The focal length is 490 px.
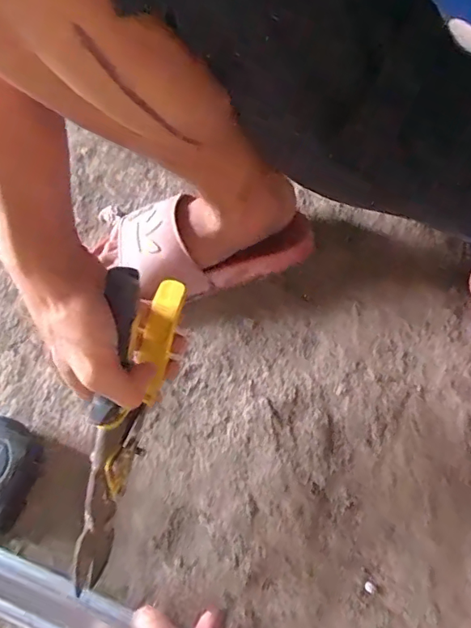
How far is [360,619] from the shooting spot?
1.232 feet

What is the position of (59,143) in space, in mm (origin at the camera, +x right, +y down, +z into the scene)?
(-113, -109, 311)

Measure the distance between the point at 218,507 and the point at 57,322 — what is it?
8.78 inches

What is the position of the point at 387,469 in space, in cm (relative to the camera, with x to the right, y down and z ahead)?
(13.2, 13.5, 42.2)

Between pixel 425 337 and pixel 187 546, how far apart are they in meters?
0.291

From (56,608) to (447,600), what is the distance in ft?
1.005

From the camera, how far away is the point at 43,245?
11.47 inches

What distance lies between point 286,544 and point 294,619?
0.053m

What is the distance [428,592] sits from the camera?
0.377 meters

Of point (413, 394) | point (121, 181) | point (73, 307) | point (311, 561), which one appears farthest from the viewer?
point (121, 181)

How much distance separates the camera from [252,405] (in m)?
0.451

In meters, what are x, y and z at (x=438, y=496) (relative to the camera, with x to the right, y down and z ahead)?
(0.172, 0.155, 0.412)

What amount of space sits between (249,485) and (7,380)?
0.831 ft

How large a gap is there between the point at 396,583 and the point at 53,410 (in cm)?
33.0

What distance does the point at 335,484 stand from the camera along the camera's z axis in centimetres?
42.1

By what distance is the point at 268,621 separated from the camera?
37.9cm

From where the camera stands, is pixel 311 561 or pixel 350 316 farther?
pixel 350 316

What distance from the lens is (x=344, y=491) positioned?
16.42 inches

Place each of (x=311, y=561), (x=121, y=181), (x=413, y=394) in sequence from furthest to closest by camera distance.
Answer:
(x=121, y=181)
(x=413, y=394)
(x=311, y=561)

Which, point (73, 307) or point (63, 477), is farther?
point (63, 477)

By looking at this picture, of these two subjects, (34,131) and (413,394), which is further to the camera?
(413,394)

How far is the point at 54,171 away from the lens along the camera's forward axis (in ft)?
1.013

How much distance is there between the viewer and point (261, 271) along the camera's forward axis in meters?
0.504
